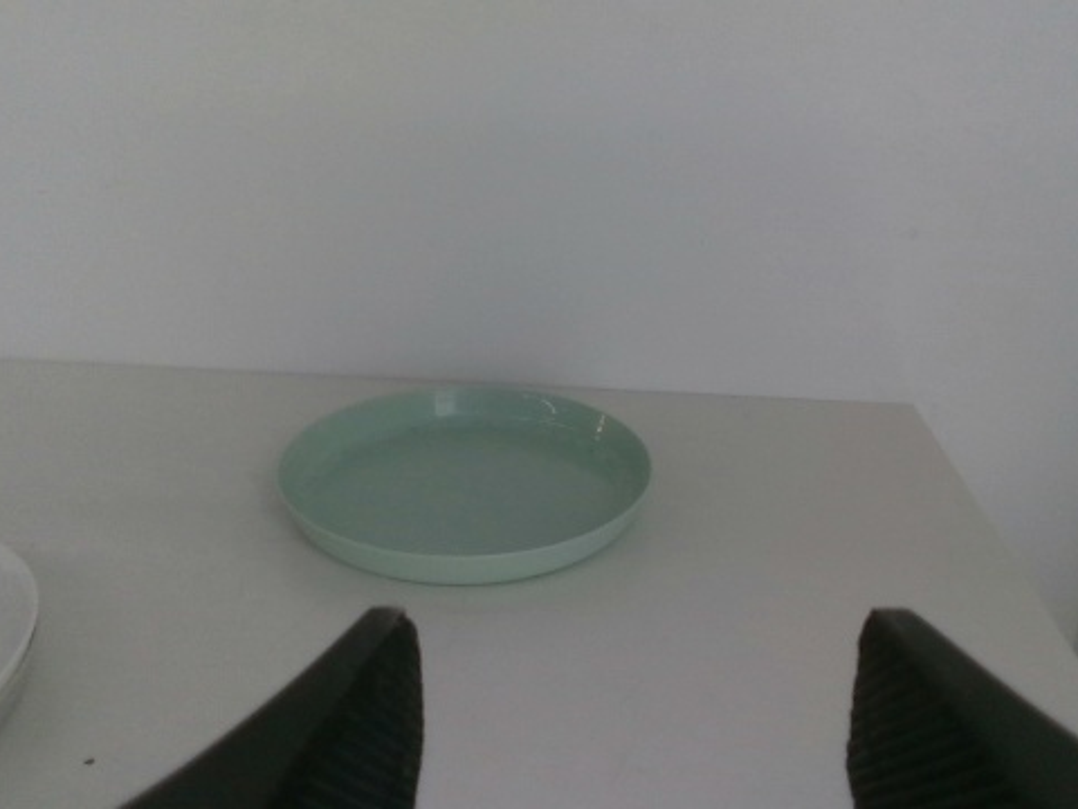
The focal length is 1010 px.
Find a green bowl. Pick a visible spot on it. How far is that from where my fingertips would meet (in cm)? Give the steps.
Where the fingertips would meet: at (638, 683), depth ≈ 11.9 cm
Green bowl: at (463, 484), depth ≈ 53.1 cm
Forward = object depth - fingertip depth = 53.1 - 11.9 = 41.2 cm
Right of the fingertips ≈ -6.6 cm
Down from the fingertips ≈ 0.7 cm
Total distance = √(forward² + right² + down²) = √(41.2² + (-6.6)² + 0.7²) = 41.7 cm
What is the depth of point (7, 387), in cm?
63.3
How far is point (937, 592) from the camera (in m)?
0.452
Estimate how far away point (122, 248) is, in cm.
63.2
